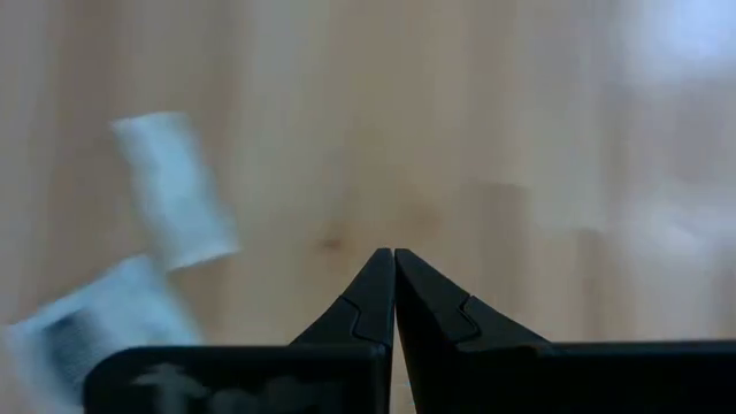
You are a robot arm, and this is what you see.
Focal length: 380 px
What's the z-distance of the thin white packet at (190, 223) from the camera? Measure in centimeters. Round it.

15 cm

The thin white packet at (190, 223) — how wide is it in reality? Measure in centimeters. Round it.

3 cm

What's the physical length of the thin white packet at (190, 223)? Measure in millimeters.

62 mm

